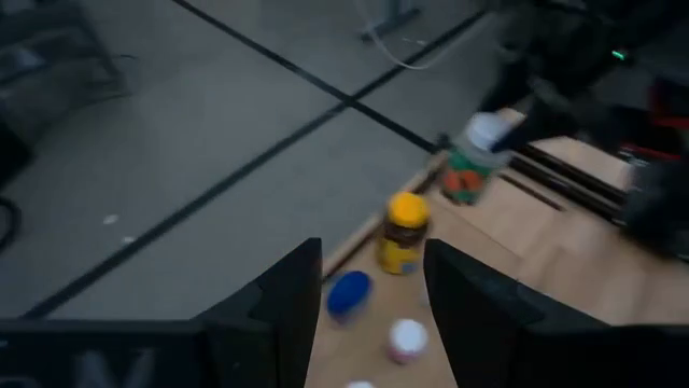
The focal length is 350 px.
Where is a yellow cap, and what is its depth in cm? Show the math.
Location: (407, 210)
Edge pixels: (389, 207), (427, 213)
Size in the image = sqrt((427 - 389)^2 + (213 - 207)^2) = 38 px
Physical size: about 5.0 cm
Distance = focal length * physical size / size in the image = 350 * 5.0 / 38 = 46.1 cm
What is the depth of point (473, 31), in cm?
281.3
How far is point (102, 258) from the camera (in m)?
1.520
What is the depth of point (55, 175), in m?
1.816
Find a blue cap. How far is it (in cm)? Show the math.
Location: (350, 290)
Edge pixels: (328, 312), (365, 275)
Size in the image = sqrt((365 - 328)^2 + (312 - 275)^2) = 52 px
Physical size: about 6.4 cm
Distance = focal length * physical size / size in the image = 350 * 6.4 / 52 = 43.1 cm
